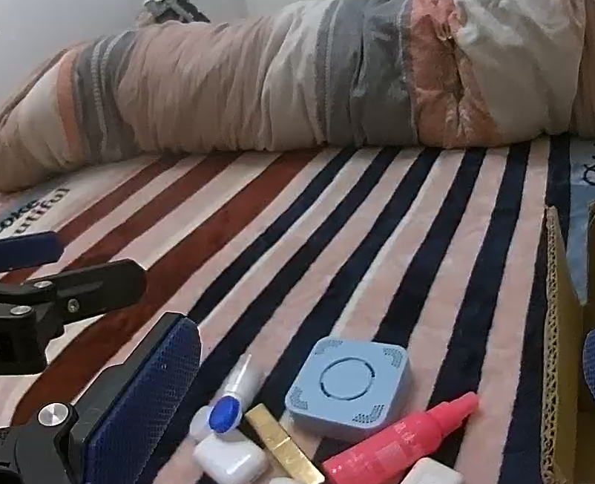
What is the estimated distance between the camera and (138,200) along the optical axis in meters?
0.742

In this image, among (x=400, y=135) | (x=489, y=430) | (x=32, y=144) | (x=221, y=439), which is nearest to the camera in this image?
(x=489, y=430)

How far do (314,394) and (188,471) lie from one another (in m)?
0.118

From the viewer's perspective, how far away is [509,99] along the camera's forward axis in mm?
549

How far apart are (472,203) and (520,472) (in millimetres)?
356

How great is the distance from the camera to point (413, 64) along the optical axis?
1.973 feet

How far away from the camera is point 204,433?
1.075 ft

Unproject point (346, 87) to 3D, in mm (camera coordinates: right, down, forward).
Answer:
(69, -228, 648)

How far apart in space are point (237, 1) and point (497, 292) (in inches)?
137.84

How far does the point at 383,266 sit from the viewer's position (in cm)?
46.8

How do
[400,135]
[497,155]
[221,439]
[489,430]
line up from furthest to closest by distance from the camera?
[400,135]
[497,155]
[221,439]
[489,430]

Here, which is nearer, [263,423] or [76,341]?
[263,423]

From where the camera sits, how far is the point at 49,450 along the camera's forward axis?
6.8cm

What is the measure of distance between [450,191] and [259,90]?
0.345 m

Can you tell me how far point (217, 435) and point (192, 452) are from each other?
0.111 feet

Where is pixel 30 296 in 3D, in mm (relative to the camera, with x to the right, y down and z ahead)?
(-94, 21, 139)

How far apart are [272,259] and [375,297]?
146mm

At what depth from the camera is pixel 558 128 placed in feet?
1.893

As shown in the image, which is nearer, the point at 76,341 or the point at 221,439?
the point at 221,439

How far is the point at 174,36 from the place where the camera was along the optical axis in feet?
2.564

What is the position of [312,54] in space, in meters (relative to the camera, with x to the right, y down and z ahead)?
(0.017, -0.283, 0.654)

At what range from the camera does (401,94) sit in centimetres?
62.5

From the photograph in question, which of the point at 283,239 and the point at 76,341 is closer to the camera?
the point at 76,341
